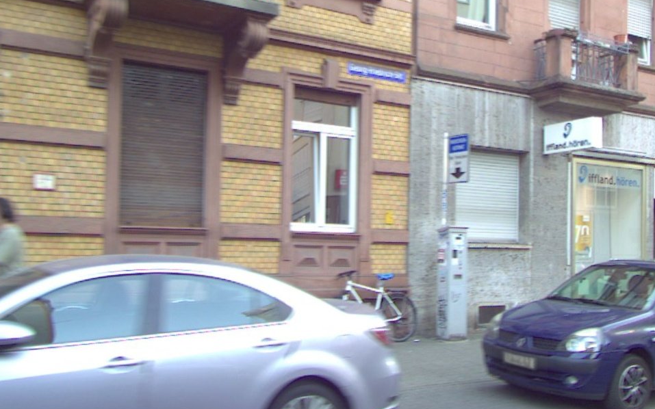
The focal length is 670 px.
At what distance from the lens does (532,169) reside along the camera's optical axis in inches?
488

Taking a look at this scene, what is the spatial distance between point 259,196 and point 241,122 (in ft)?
3.44

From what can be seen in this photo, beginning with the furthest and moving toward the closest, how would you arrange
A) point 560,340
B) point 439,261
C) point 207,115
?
point 439,261
point 207,115
point 560,340

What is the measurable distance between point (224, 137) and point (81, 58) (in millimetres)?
2082

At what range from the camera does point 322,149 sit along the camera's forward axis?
12.6 m

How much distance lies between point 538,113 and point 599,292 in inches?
193

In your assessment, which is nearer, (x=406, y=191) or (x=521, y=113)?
(x=406, y=191)

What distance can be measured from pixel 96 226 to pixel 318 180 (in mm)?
3442

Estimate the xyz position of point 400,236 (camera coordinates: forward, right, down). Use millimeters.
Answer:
(10897, 1165, 502)

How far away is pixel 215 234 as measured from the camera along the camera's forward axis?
30.6ft

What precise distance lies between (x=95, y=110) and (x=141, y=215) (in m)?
1.43

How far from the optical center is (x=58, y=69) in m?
8.36

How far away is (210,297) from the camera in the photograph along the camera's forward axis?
5566mm

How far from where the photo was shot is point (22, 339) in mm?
5119

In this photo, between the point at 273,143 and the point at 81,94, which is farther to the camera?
the point at 273,143

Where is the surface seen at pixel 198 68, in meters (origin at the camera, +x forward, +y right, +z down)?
(9.50, -1.81, -1.82)

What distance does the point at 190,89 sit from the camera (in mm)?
9369

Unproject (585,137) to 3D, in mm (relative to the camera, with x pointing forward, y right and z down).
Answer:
(11555, 4373, -1091)

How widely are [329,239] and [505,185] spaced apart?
3.93 m

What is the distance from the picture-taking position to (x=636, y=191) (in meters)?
13.9

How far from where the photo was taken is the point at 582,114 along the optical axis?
1164 cm

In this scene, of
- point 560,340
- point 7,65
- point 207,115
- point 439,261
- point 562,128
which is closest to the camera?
point 560,340

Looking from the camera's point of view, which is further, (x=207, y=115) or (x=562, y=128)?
(x=562, y=128)
